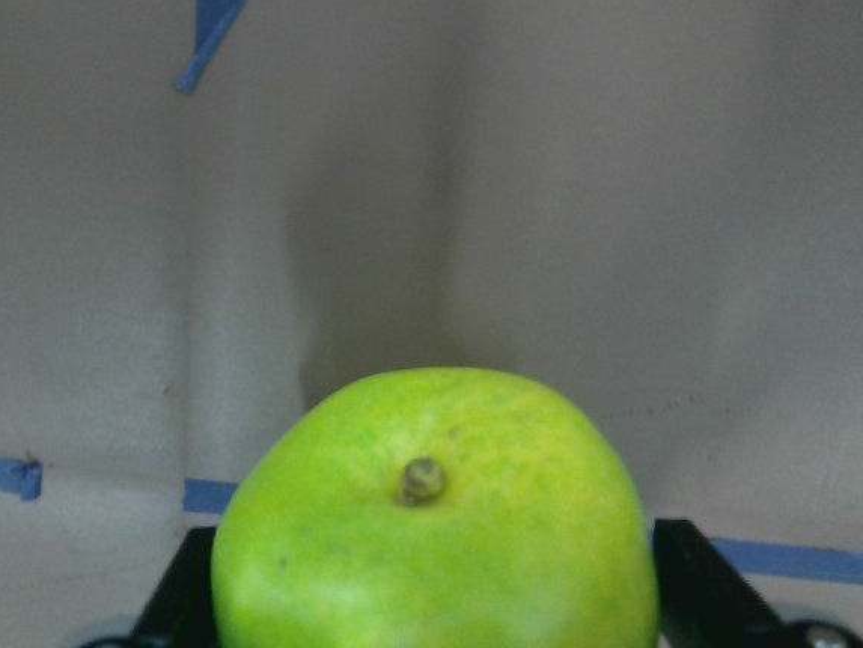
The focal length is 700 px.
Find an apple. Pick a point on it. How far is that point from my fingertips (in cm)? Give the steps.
Where the fingertips would meet: at (435, 538), depth: about 16.0 cm
Apple: at (434, 526), depth: about 12.0 cm
Forward = object depth - fingertip depth = 12.0 - 16.0 = -4.0 cm
Right of the fingertips: about -0.3 cm
Down from the fingertips: about -1.6 cm
Distance = sqrt(forward^2 + right^2 + down^2) = sqrt((-4.0)^2 + (-0.3)^2 + (-1.6)^2) = 4.3 cm
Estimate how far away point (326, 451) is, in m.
0.135
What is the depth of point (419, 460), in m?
0.130
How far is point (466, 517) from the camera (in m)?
0.121
